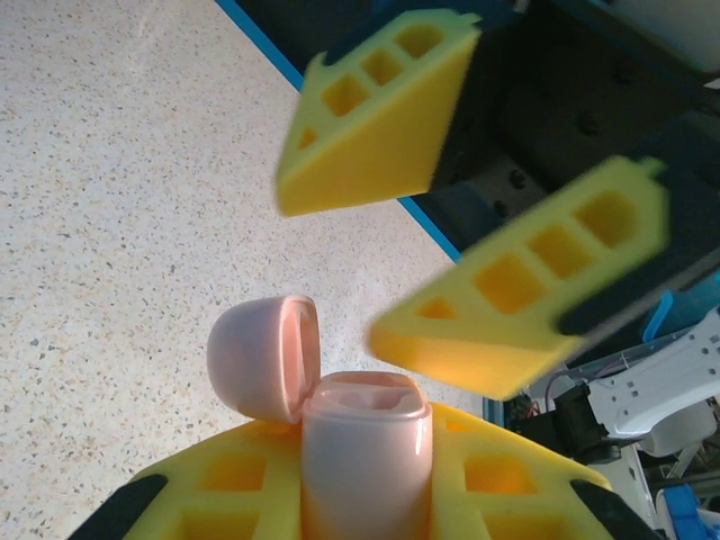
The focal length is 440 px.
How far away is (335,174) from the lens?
11.3cm

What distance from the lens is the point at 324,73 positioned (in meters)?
0.110

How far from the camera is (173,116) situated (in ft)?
1.382

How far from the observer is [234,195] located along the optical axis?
0.433 m

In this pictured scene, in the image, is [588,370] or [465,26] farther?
[588,370]

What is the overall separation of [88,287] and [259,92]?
36.2 cm

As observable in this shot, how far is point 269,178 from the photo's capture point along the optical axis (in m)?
0.487

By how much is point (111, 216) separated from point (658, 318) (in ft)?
2.929

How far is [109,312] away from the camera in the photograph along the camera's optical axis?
289 mm

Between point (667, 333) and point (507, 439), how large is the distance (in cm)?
91.6

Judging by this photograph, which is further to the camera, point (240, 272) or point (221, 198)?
point (221, 198)

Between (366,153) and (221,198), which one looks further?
(221,198)

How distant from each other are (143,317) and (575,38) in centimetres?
29.9

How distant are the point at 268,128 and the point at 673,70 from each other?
0.490 meters

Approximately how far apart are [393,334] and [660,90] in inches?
3.10

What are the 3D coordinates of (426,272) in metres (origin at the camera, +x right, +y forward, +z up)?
(0.101, 0.661, -0.005)

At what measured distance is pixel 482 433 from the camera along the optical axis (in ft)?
0.242

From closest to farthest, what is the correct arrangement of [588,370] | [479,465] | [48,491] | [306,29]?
[479,465], [48,491], [306,29], [588,370]

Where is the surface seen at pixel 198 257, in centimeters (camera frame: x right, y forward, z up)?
(-13.5, 36.5, 1.0)

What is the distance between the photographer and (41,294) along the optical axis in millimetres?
264

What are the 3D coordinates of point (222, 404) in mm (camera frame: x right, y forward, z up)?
(-100, 317, -98)

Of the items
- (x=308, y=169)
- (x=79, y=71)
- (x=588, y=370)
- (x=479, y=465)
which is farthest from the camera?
(x=588, y=370)

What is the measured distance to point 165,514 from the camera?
5.5cm
